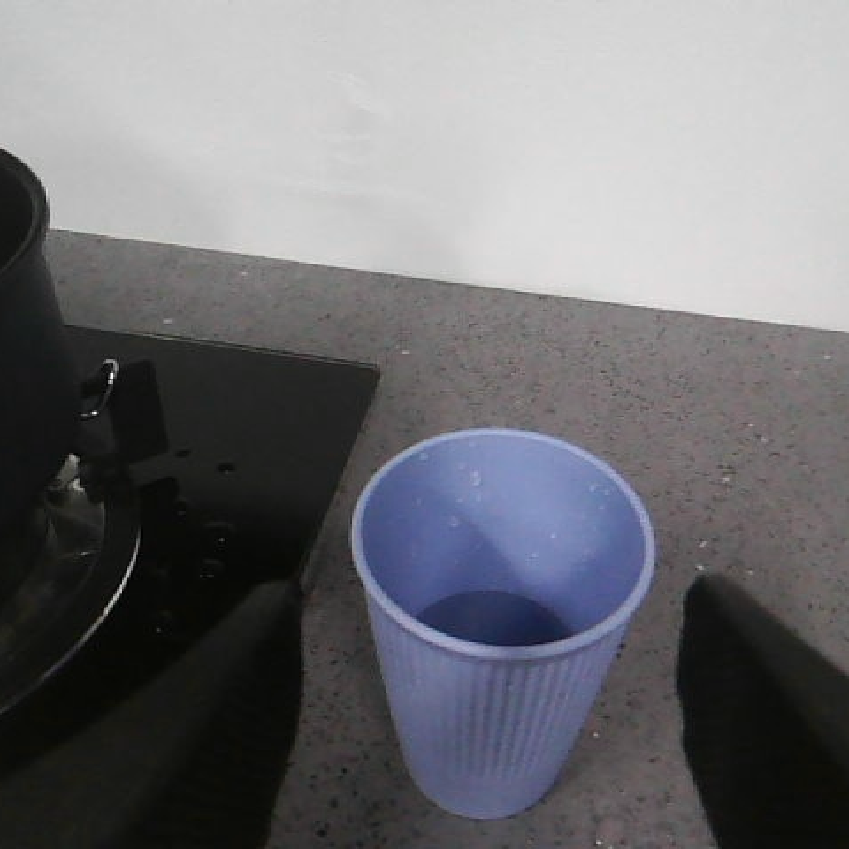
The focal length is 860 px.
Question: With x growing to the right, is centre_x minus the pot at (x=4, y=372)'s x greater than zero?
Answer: yes

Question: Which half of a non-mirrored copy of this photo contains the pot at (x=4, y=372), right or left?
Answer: left

